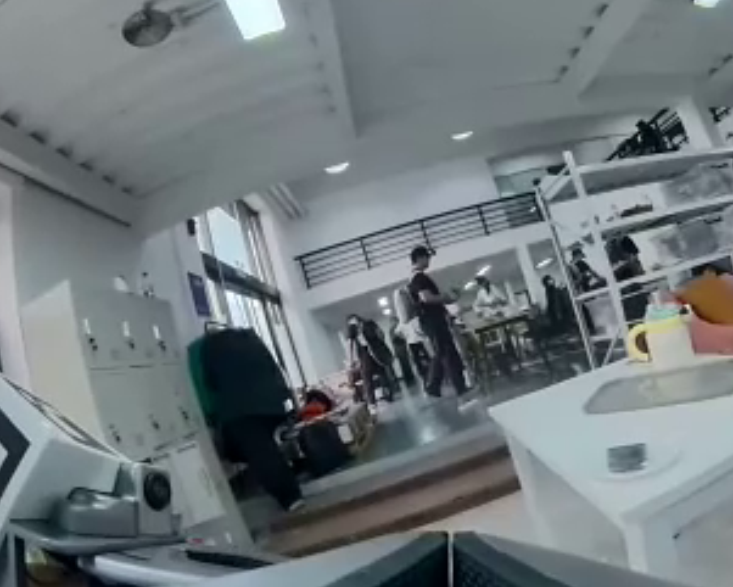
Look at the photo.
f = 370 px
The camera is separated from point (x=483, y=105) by 2.91 meters.
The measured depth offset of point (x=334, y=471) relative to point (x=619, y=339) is 0.73 meters.
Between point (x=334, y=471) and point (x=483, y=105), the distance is 3.26 meters.
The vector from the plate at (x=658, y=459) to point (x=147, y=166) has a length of 3.49 meters.
